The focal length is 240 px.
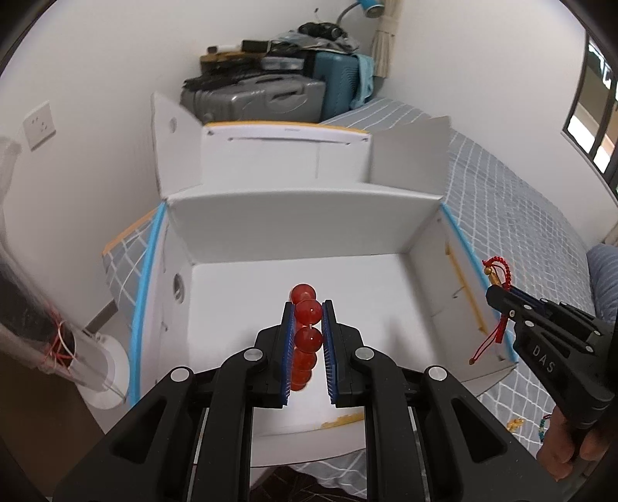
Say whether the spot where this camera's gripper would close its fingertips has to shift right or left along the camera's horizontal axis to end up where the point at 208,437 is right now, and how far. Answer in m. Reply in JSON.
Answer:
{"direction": "left", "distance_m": 0.023}

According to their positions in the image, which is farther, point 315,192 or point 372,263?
point 372,263

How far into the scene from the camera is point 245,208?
0.781 ft

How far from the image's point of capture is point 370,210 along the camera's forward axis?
27.2cm

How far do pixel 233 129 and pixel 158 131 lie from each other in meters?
0.226

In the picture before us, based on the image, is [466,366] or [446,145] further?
[446,145]

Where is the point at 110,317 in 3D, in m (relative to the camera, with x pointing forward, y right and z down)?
(0.698, -0.806, 0.259)

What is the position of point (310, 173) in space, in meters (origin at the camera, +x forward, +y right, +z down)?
(0.452, 0.006, -0.160)

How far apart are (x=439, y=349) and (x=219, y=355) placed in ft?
0.932

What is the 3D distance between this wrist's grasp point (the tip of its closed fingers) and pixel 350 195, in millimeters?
160

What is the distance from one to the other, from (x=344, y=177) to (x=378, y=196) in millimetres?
235

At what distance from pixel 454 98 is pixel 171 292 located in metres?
1.320

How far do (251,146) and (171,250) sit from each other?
272 mm

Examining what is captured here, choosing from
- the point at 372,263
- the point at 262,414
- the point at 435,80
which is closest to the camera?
the point at 262,414

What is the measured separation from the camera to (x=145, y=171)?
23.61 inches

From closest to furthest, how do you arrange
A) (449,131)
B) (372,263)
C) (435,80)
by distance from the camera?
(449,131)
(372,263)
(435,80)

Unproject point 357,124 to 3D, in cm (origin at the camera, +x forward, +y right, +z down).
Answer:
(75.6, 18.0, -46.6)

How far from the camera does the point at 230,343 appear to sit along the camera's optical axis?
0.817 ft

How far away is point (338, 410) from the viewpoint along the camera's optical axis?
0.221 metres

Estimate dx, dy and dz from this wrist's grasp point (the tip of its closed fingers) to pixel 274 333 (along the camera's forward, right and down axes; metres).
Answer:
(-0.040, -0.013, -0.003)

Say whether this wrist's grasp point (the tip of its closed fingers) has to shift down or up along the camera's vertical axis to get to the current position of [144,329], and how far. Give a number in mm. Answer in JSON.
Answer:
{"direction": "down", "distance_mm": 22}

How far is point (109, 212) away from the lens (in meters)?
0.549

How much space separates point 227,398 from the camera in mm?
54

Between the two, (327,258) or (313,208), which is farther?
(327,258)

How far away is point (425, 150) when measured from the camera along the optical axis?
0.298 metres

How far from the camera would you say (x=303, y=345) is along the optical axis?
105 mm

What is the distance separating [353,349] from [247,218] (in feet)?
0.664
